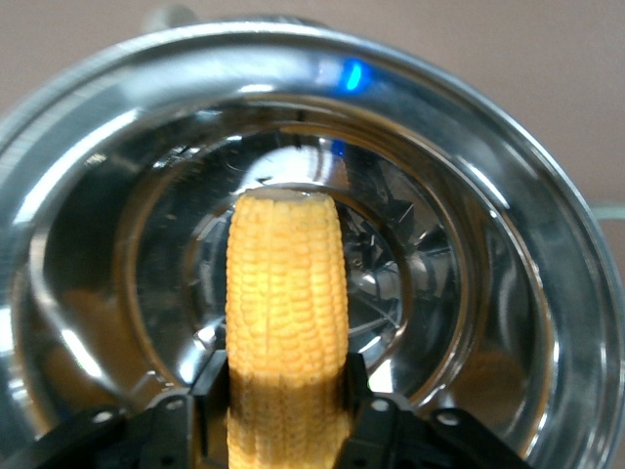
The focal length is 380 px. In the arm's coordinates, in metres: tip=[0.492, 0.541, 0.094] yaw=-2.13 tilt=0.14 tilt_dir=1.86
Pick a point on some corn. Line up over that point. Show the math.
Corn: pixel (284, 322)
Spot straight below the gripper: (290, 373)
Offset right in the picture: about 0.002 m
Offset up in the picture: about 0.036 m
Picture right, in the arm's axes = (cos(yaw), sin(yaw)) = (cos(-2.13), sin(-2.13)) = (-0.531, -0.848)
Picture up, in the arm's axes = (-sin(yaw), cos(yaw)) = (0.848, -0.531)
Move = offset right * picture right + offset up * picture up = 0.002 * (-0.531, -0.848) + 0.036 * (0.848, -0.531) = (0.029, -0.021) m
Goal = tip + move = (0.492, 0.541) + (0.029, -0.021) = (0.521, 0.520) m
Length of the move = sqrt(0.029^2 + (-0.021)^2) = 0.036 m
Already lined up (within 0.02 m)? 0.036 >= 0.02, so no
